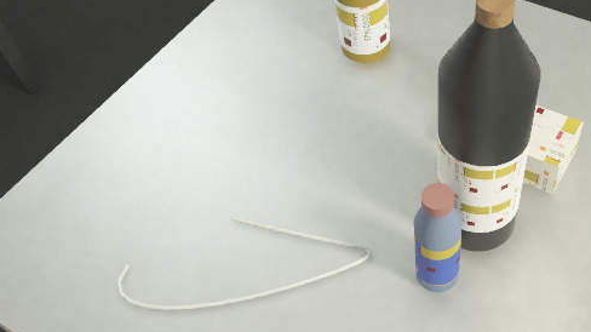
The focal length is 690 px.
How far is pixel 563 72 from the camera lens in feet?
2.85

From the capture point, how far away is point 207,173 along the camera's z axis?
0.86m

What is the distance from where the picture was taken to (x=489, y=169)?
615 mm

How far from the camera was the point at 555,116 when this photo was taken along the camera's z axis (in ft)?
2.50

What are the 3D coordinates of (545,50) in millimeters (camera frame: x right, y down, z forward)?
(337, -157, 898)

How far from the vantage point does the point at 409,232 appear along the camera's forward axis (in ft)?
2.51

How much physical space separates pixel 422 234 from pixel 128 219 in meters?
0.37

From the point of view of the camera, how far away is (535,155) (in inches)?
28.84

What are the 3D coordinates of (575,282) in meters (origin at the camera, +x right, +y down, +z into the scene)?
(0.294, 0.123, 0.692)

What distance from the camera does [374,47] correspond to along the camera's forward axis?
36.09 inches

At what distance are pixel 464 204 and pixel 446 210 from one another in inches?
2.87

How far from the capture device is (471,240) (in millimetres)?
718

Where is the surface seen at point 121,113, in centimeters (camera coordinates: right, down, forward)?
(-22.7, -7.0, 94.8)

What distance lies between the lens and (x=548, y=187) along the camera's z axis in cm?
75.5

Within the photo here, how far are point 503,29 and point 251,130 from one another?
1.427 feet
